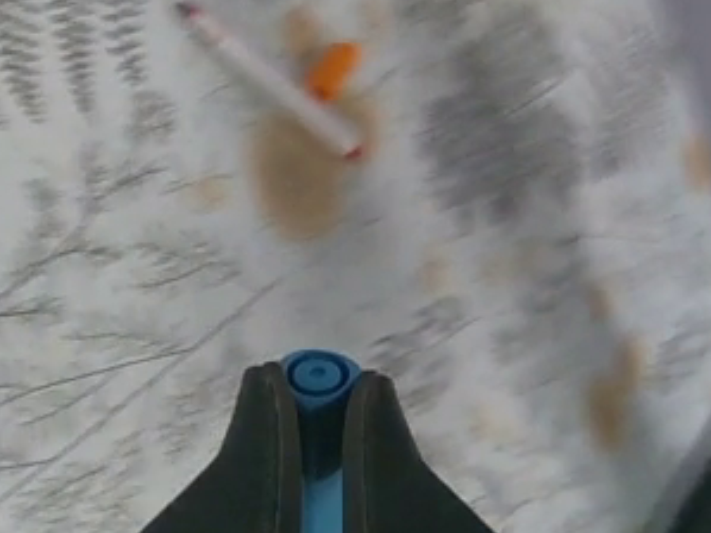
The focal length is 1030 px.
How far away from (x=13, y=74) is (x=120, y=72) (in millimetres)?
37

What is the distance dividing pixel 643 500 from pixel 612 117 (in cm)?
20.4

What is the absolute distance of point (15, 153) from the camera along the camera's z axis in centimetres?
28.4

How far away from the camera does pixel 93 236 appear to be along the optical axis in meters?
0.298

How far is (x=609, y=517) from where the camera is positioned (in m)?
0.479

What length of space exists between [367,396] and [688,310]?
49.4 cm

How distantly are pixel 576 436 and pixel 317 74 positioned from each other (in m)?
0.210

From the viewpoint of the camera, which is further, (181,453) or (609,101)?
(609,101)

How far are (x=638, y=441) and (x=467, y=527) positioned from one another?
44.9 cm

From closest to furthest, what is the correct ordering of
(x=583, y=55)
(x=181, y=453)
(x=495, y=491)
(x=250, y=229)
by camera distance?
(x=181, y=453), (x=250, y=229), (x=495, y=491), (x=583, y=55)

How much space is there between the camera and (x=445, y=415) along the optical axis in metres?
0.403

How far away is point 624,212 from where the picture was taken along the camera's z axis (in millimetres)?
548

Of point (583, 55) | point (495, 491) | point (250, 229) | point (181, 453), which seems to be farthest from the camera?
point (583, 55)

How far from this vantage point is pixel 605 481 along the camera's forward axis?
0.483 metres

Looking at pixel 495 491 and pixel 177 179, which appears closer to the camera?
pixel 177 179

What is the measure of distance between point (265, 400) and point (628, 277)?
0.438 m

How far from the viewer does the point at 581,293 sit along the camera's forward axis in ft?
1.633

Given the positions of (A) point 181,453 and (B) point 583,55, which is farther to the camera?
(B) point 583,55

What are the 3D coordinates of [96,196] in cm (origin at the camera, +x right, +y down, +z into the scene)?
(-7.7, -2.1, 30.2)

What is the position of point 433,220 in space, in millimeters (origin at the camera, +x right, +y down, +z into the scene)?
(32, -19, 421)

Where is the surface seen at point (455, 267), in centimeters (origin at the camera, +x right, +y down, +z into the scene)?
(4.1, 0.1, 42.6)

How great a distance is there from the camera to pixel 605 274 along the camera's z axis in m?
0.520

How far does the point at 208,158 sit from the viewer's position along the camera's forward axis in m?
0.336
